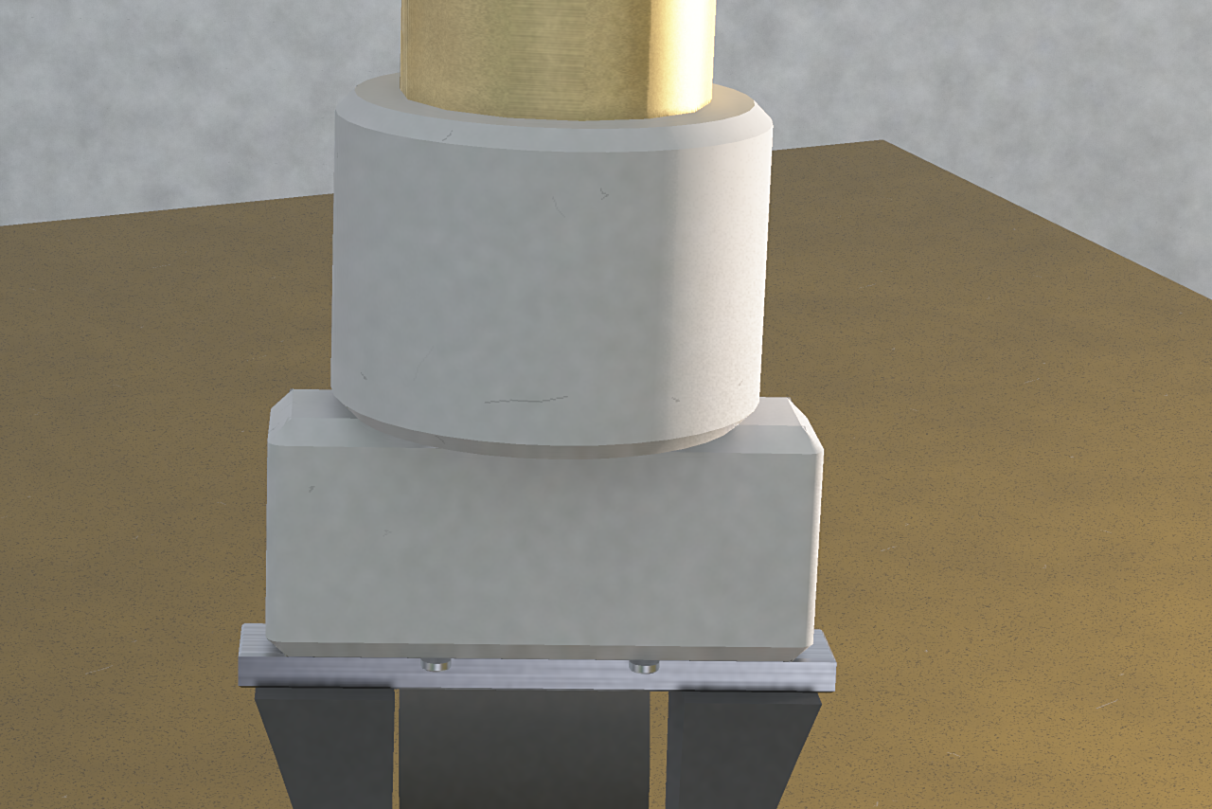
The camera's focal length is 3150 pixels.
[request] Pick the nearer of pixel (544, 596) and pixel (272, 765).
[reply] Pixel (544, 596)
[request] Distance from camera: which is greater, pixel (1073, 702) or pixel (271, 531)?
[reply] Pixel (1073, 702)
[request] In this image, which is closer: pixel (1, 196) or pixel (581, 789)?
[reply] Pixel (581, 789)
[request] How far is pixel (272, 765) away from pixel (1073, 702), in centimeters?
[reply] About 31.4 cm
[request] How far does the camera sit from pixel (353, 19), in centimeters?
[reply] About 393.0 cm
[request] Pixel (1, 196) is how far from pixel (581, 789), in centimeters?
[reply] About 325.7 cm
[request] what's the real distance pixel (271, 531) to pixel (544, 596)
Measure in centimeters.
[reply] About 4.5 cm
